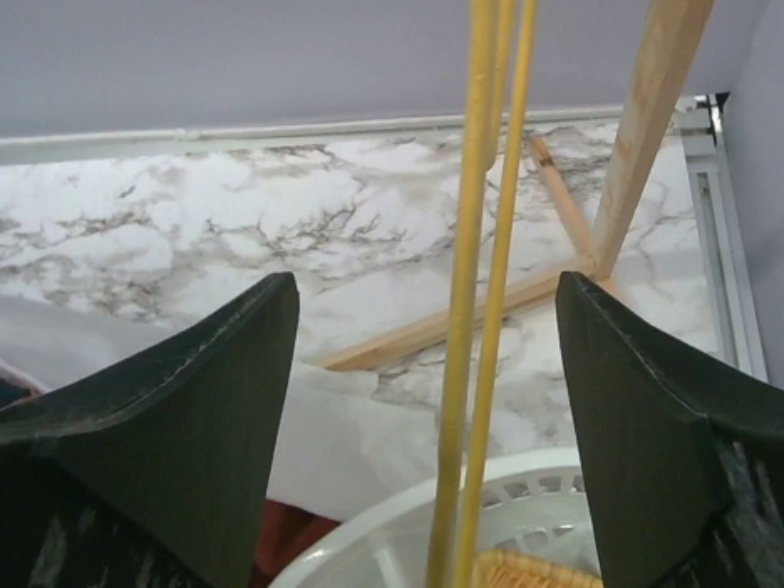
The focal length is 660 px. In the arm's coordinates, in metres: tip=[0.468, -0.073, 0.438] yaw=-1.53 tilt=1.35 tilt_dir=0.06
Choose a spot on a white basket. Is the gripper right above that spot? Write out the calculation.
White basket: at (535, 515)
Spot straight below the gripper: (509, 466)
Error right in the picture ≈ 0.018 m
Error up in the picture ≈ -0.039 m
Picture right, in the arm's axes = (cos(yaw), sin(yaw)) = (cos(-1.53), sin(-1.53)) = (0.041, -0.999)
Picture up, in the arm's axes = (-sin(yaw), cos(yaw)) = (0.999, 0.041)
Move = error right · picture right + error up · picture up = 0.018 · (0.041, -0.999) + (-0.039) · (0.999, 0.041) = (-0.038, -0.020) m
New position = tip + move = (0.468, -0.073) + (-0.038, -0.020) = (0.430, -0.093) m
Length of the move = √((-0.038)² + (-0.020)²) = 0.043 m
Lined up (within 0.02 m)? 0.043 ≥ 0.02, so no
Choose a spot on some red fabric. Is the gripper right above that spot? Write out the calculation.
Red fabric: at (292, 531)
Spot straight below the gripper: (509, 466)
Error right in the picture ≈ -0.151 m
Error up in the picture ≈ -0.046 m
Picture right, in the arm's axes = (cos(yaw), sin(yaw)) = (cos(-1.53), sin(-1.53)) = (0.041, -0.999)
Picture up, in the arm's axes = (-sin(yaw), cos(yaw)) = (0.999, 0.041)
Move = error right · picture right + error up · picture up = -0.151 · (0.041, -0.999) + (-0.046) · (0.999, 0.041) = (-0.052, 0.149) m
New position = tip + move = (0.468, -0.073) + (-0.052, 0.149) = (0.416, 0.076) m
Length of the move = √((-0.052)² + 0.149²) = 0.158 m
Lined up (within 0.02 m)? 0.158 ≥ 0.02, so no
